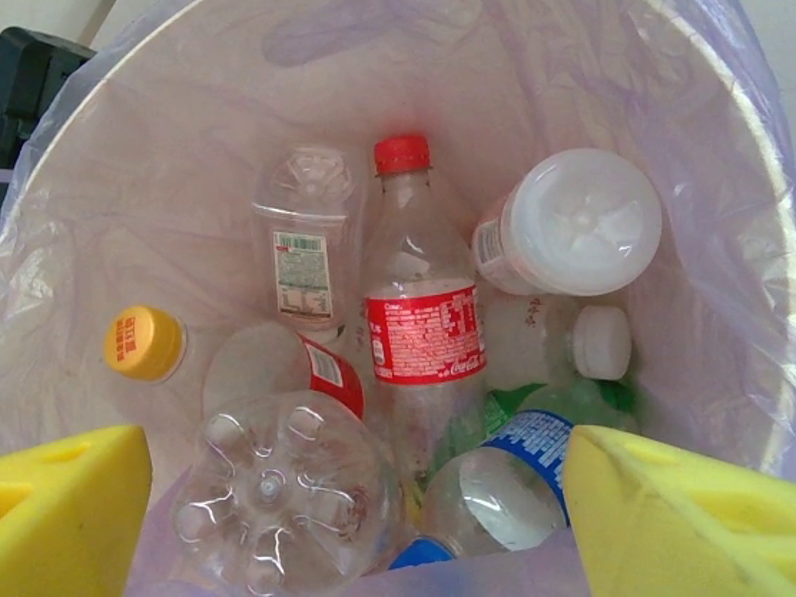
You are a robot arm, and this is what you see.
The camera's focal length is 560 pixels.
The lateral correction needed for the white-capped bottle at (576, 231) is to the right.
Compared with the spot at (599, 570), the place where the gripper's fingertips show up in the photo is higher.
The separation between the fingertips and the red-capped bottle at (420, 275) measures 20.4 cm.
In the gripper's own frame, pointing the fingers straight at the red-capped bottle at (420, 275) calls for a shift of 3.4 cm right and 7.0 cm down.
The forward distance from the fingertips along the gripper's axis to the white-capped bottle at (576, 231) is 12.5 cm.
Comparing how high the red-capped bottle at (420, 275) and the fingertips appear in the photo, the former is higher.
